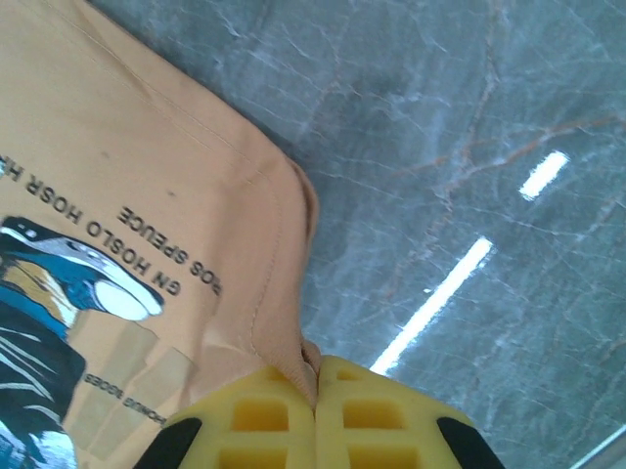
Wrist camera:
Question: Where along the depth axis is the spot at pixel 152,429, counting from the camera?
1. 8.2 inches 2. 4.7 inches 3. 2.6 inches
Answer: 1. 8.2 inches

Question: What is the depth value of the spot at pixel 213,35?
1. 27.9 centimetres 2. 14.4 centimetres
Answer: 2. 14.4 centimetres

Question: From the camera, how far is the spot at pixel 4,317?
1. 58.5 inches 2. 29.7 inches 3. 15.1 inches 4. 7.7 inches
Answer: 4. 7.7 inches

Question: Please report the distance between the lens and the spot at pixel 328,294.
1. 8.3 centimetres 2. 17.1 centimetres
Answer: 2. 17.1 centimetres

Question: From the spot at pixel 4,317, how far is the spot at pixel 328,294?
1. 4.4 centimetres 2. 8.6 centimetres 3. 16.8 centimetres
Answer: 3. 16.8 centimetres

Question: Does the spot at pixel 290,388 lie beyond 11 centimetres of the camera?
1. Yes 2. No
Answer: 2. No

